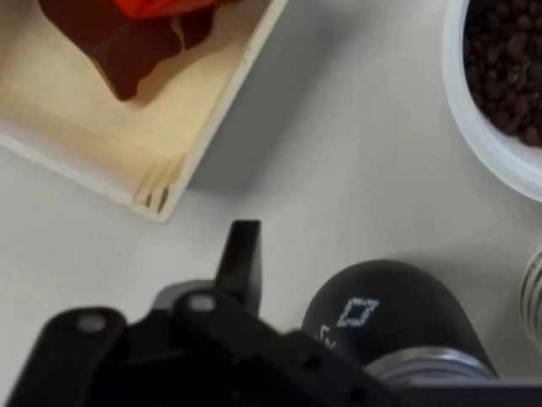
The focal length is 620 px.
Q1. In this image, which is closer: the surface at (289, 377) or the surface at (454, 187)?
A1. surface at (289, 377)

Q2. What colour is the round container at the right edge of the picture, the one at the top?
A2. White

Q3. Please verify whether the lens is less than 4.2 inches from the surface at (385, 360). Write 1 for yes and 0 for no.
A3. 0

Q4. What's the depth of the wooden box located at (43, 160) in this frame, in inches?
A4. 10.2

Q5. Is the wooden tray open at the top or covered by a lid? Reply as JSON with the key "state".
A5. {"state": "open"}

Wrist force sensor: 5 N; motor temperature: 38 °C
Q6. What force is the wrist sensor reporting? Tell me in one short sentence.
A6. The wrist force sensor reads 5 N.

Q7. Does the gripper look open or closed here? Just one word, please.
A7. Open

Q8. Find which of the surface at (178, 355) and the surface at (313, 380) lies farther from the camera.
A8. surface at (178, 355)

